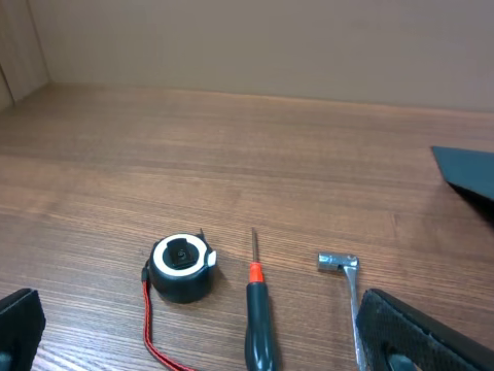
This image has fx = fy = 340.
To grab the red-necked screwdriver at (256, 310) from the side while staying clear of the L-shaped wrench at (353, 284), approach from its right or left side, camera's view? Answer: Left.
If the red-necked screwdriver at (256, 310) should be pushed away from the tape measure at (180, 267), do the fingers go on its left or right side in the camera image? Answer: Left.
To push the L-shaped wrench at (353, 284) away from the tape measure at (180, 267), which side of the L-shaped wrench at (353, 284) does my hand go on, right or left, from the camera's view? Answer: Left.
